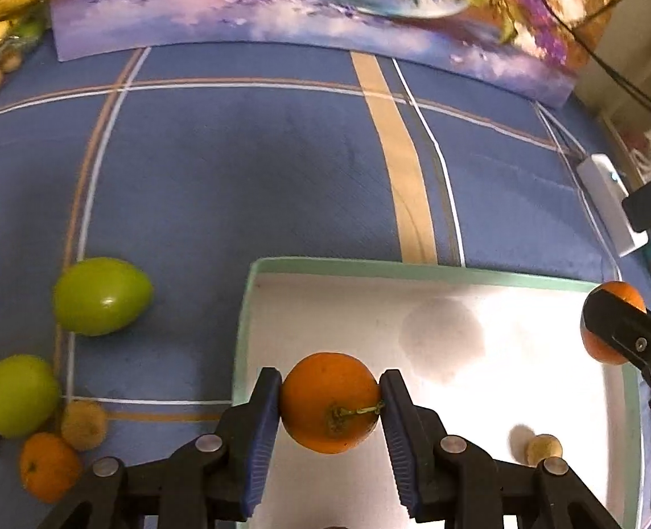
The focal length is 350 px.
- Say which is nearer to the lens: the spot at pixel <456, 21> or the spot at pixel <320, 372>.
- Looks like the spot at pixel <320, 372>.
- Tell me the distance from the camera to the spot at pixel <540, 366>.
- It's 20.1 cm away.
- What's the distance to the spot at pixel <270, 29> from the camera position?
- Depth: 26.3 cm.
